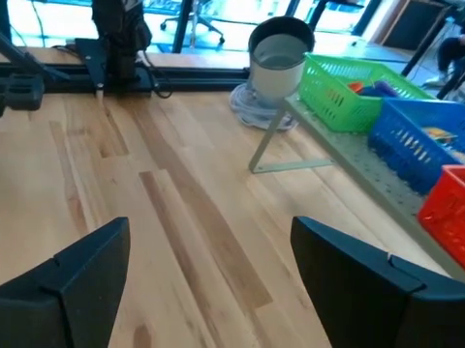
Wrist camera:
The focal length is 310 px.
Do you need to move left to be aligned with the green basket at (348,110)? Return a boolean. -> false
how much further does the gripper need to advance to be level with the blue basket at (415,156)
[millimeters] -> 220
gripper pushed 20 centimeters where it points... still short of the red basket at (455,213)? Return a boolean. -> false
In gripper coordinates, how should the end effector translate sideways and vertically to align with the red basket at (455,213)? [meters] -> right 0.216, down 0.068
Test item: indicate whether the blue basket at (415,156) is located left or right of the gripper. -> right
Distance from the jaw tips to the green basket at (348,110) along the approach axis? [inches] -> 10.7
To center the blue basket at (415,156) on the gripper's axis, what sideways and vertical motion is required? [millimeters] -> right 230, down 43
